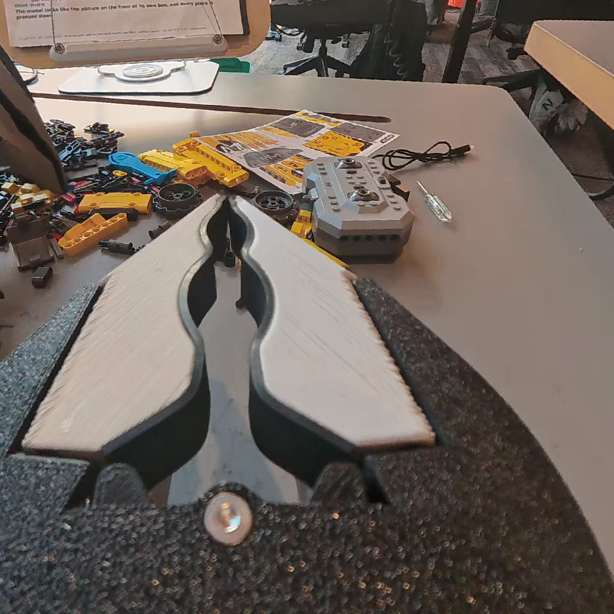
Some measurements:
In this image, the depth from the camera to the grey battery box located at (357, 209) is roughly 11.3 inches.
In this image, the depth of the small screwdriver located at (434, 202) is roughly 14.1 inches.
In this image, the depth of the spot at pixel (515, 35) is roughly 81.3 inches.
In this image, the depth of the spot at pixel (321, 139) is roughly 17.8 inches.
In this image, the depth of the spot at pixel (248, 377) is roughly 8.9 inches.
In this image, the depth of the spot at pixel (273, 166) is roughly 15.2 inches.
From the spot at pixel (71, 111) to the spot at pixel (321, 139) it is 12.7 inches.
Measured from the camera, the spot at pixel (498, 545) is 2.5 inches away.
